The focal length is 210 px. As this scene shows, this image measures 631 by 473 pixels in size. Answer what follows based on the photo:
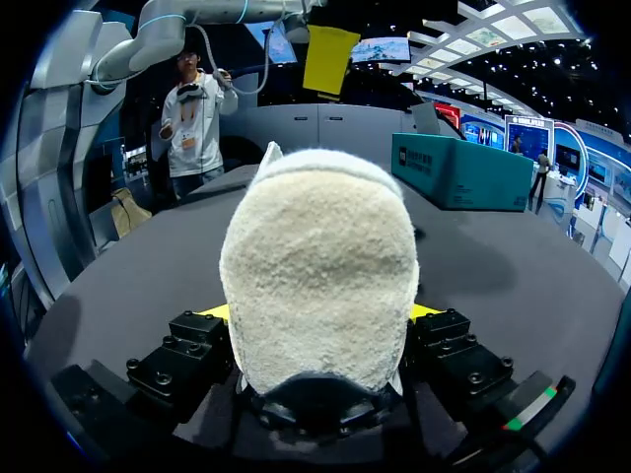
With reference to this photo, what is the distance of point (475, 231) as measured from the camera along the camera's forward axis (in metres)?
0.269

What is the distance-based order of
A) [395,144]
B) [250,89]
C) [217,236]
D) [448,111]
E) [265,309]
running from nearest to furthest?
[265,309] → [217,236] → [395,144] → [250,89] → [448,111]

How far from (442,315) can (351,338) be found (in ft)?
0.158

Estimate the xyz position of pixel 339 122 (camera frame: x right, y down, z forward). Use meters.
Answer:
(0.237, -1.269, 2.302)

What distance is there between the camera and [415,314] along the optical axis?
8.4 centimetres

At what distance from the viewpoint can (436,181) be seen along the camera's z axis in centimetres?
38.3

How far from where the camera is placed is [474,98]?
3663 mm

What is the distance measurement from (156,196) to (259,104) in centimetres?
205.8

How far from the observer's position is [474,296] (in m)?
0.150

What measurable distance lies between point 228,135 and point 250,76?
0.878 metres

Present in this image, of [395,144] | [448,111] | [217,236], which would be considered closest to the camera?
[217,236]

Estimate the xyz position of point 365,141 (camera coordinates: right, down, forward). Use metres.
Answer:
(0.556, -1.059, 2.379)

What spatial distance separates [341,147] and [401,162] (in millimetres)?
1989

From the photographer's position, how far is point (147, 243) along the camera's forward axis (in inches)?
9.78

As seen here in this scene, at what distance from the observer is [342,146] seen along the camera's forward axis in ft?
7.876

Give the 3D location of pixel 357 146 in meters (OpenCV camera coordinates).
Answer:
(0.457, -0.994, 2.400)

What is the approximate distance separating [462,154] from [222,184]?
24.22 inches

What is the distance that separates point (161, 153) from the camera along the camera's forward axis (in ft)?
7.363

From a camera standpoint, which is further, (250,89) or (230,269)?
(250,89)

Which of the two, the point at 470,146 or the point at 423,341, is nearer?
the point at 423,341

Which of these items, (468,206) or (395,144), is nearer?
(468,206)

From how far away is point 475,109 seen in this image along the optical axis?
3.798 meters

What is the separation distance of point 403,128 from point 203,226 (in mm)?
2693
